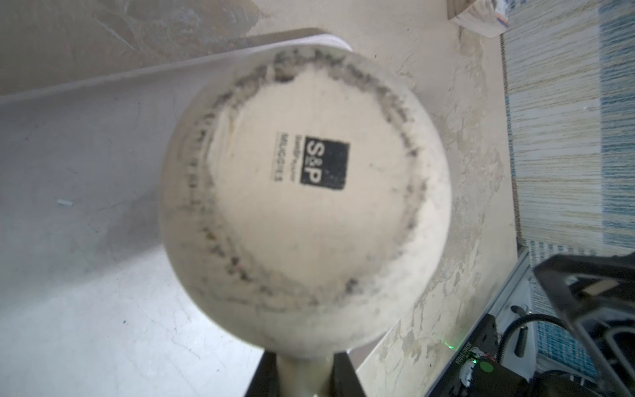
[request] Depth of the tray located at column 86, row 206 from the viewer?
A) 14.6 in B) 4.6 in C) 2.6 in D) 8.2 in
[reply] B
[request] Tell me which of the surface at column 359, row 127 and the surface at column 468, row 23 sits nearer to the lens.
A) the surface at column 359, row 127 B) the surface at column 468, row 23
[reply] A
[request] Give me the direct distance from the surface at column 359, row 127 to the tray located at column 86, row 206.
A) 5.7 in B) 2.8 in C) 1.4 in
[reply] A
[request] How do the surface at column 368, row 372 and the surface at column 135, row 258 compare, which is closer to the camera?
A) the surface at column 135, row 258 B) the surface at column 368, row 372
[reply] A
